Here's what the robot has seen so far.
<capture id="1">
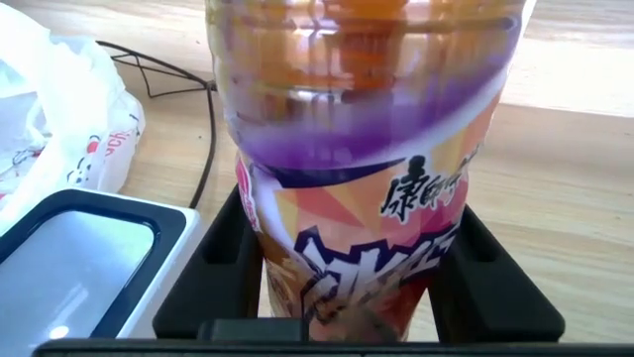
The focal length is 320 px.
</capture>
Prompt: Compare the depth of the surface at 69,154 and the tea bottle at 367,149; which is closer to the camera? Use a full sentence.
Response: Of the surface at 69,154 and the tea bottle at 367,149, the one in front from the camera's view is the tea bottle at 367,149.

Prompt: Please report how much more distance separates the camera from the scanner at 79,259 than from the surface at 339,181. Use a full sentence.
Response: The depth of the scanner at 79,259 exceeds that of the surface at 339,181 by 3.2 inches.

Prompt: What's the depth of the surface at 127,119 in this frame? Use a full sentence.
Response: The depth of the surface at 127,119 is 12.4 inches.

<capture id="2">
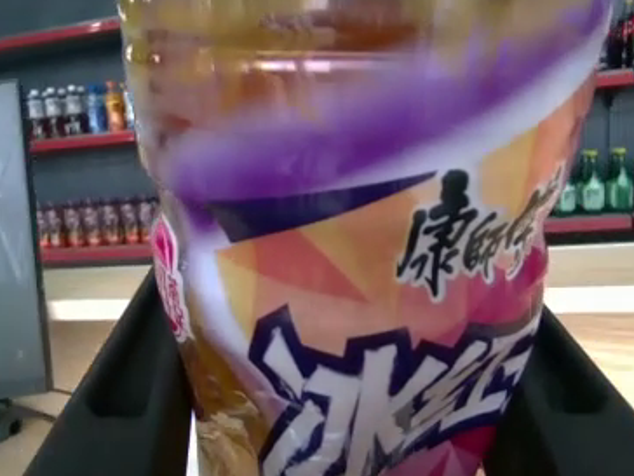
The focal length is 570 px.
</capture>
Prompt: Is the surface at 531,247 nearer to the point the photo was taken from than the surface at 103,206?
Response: yes

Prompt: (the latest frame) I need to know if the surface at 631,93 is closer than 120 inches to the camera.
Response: yes

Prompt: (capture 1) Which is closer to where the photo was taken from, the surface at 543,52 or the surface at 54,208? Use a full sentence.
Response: From the camera's viewpoint, the closer of the surface at 543,52 and the surface at 54,208 is the surface at 54,208.

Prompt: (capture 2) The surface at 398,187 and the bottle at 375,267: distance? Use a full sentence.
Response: The distance separating the surface at 398,187 and the bottle at 375,267 is roughly 0.4 inches.

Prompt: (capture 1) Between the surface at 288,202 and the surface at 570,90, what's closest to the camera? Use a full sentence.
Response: Measured from the camera, the closer of the surface at 288,202 and the surface at 570,90 is the surface at 288,202.

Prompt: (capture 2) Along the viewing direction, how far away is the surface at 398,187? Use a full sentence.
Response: Looking through the camera, the surface at 398,187 is about 2.4 inches away.

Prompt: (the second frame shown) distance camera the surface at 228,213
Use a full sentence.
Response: Measured from the camera, the surface at 228,213 is 2.5 inches away.

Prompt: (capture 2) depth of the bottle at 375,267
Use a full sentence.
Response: The range from the camera to the bottle at 375,267 is 2.6 inches.

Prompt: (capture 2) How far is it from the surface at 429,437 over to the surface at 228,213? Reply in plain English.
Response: Straight-line distance, the surface at 429,437 to the surface at 228,213: 1.7 inches.

